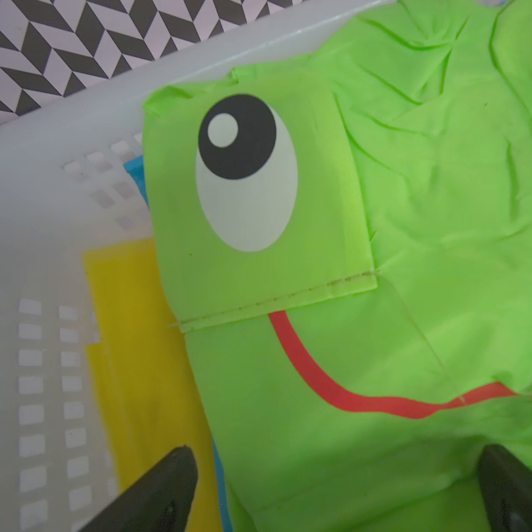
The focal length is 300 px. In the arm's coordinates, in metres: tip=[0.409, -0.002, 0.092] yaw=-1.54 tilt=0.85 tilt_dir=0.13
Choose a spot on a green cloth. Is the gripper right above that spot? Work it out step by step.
Green cloth: at (470, 276)
Going straight down, the gripper lands at: (314, 440)
Error right in the image ~ 0.057 m
Error up in the image ~ 0.049 m
Image right, in the arm's axes = (cos(yaw), sin(yaw)) = (cos(-1.54), sin(-1.54)) = (0.031, -1.000)
Image up, in the arm's axes = (-sin(yaw), cos(yaw)) = (1.000, 0.031)
Move = error right * image right + error up * image up = 0.057 * (0.031, -1.000) + 0.049 * (1.000, 0.031) = (0.051, -0.055) m
New position = tip + move = (0.409, -0.002) + (0.051, -0.055) = (0.460, -0.057) m
Length of the move = sqrt(0.051**2 + (-0.055)**2) = 0.075 m
Lined up (within 0.02 m)? 0.075 >= 0.02, so no
